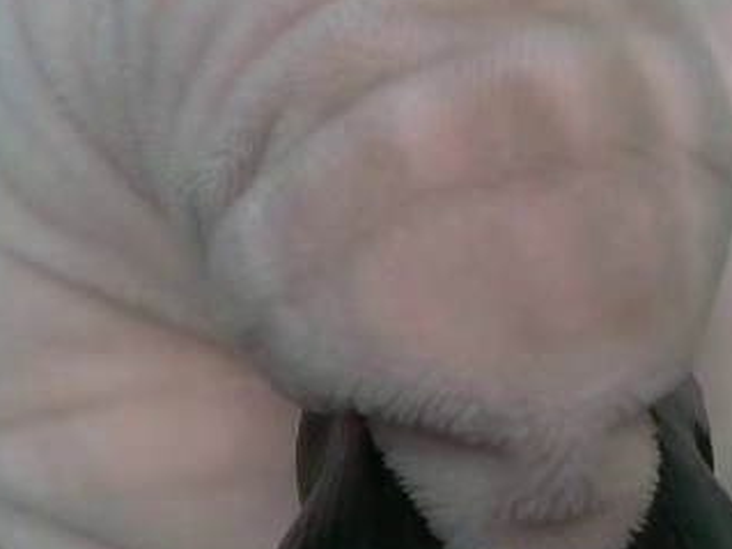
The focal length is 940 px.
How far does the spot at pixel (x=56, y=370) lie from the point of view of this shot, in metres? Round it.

~0.12 m

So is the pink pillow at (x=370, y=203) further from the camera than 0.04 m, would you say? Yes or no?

yes

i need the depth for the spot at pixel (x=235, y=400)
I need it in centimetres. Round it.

~11 cm

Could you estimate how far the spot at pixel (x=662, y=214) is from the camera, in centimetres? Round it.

~6 cm

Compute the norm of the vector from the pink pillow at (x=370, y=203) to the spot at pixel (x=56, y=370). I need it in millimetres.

~77 mm

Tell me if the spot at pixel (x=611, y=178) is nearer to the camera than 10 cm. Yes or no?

yes

